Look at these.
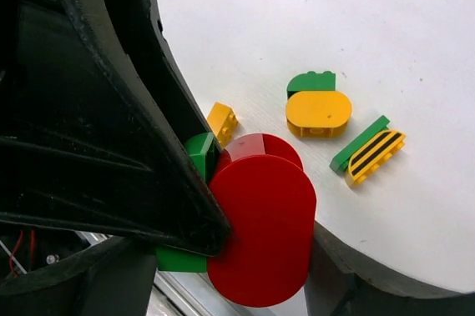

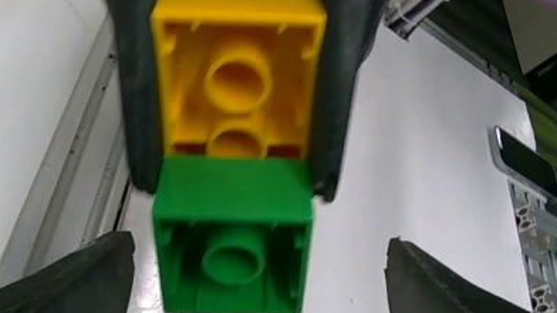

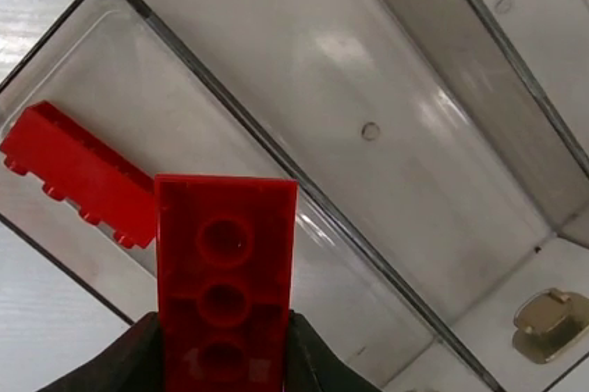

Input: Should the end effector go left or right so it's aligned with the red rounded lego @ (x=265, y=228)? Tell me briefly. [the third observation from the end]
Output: right
